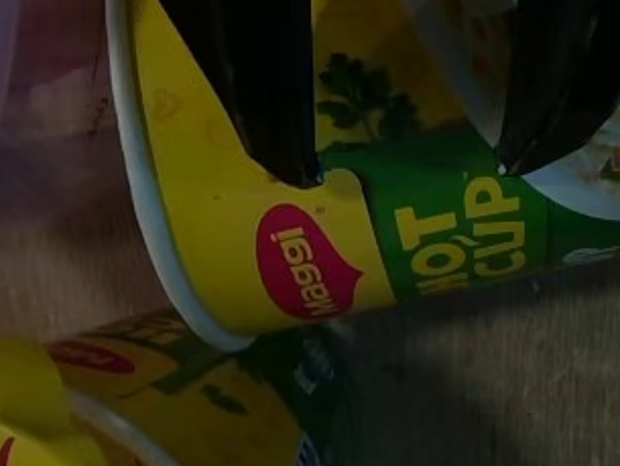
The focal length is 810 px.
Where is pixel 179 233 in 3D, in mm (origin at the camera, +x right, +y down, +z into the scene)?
(-21, 0, 129)

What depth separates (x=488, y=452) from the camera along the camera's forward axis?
202mm

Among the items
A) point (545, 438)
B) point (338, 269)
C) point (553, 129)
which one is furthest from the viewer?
point (545, 438)

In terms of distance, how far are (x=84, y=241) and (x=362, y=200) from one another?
12.5 centimetres

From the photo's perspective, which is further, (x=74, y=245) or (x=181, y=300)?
(x=74, y=245)

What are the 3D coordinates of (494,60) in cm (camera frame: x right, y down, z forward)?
(2.8, -2.6, 12.2)

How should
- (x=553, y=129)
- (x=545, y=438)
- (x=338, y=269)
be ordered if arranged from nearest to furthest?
1. (x=553, y=129)
2. (x=338, y=269)
3. (x=545, y=438)

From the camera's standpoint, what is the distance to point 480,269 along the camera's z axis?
0.452ft

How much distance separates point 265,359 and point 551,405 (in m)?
0.08

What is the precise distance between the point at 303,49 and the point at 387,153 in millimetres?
40

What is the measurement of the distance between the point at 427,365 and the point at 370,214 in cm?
8.6

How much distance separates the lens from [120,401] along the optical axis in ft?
0.40

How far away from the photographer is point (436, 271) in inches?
5.37

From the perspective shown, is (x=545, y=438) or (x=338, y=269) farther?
(x=545, y=438)

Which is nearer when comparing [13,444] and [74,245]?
[13,444]

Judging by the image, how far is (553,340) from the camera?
0.634ft

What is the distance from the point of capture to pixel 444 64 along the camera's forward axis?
4.81 inches

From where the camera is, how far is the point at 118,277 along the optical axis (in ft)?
0.74

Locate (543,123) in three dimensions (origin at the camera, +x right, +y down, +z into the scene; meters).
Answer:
(0.027, -0.013, 0.095)

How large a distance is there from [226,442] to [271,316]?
2.5cm

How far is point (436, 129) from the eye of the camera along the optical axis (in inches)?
4.83

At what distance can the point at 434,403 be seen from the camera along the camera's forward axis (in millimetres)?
204

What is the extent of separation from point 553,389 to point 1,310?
0.16 metres
